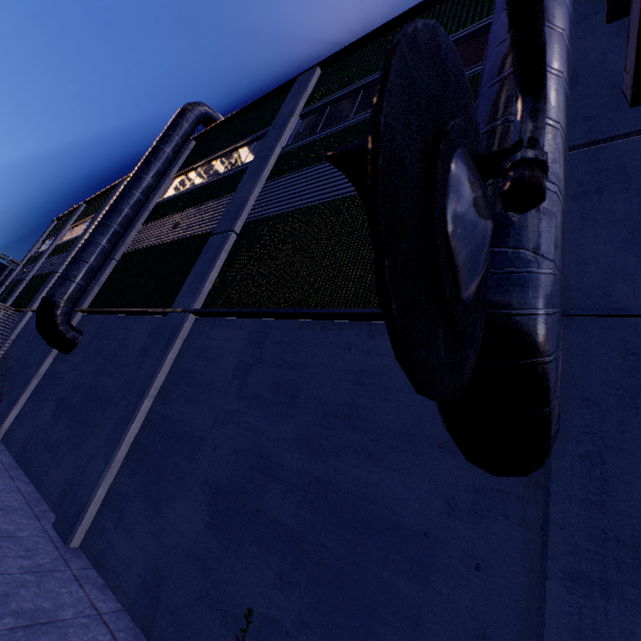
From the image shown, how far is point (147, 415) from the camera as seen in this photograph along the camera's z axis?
22.5 ft

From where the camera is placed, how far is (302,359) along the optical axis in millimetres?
5242

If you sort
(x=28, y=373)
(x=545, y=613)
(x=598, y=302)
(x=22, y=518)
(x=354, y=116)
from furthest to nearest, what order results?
1. (x=28, y=373)
2. (x=354, y=116)
3. (x=22, y=518)
4. (x=598, y=302)
5. (x=545, y=613)

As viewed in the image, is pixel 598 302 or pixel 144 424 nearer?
pixel 598 302

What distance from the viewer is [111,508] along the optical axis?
6016 millimetres

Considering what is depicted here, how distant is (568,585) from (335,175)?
754 centimetres

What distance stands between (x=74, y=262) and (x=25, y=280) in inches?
687

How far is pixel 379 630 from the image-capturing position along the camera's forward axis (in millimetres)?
3047

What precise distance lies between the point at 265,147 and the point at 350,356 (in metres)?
8.33

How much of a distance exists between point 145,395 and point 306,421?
4254 millimetres

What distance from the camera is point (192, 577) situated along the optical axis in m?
4.39

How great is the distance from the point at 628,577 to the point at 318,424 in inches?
124

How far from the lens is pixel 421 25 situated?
1.74ft

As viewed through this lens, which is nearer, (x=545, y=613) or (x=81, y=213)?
(x=545, y=613)

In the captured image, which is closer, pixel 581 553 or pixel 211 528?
pixel 581 553

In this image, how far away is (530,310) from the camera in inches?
94.5

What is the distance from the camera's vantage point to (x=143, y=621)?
176 inches

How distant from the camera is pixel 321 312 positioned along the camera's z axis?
17.0 ft

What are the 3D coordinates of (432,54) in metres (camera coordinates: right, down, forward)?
(0.20, -0.48, 0.57)

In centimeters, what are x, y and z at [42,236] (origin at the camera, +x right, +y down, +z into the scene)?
(-2608, -785, 3008)

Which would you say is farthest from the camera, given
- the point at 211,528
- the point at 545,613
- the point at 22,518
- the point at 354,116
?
the point at 354,116

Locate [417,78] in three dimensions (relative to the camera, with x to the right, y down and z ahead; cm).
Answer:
(16, -39, 52)

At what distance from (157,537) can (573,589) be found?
17.7 ft
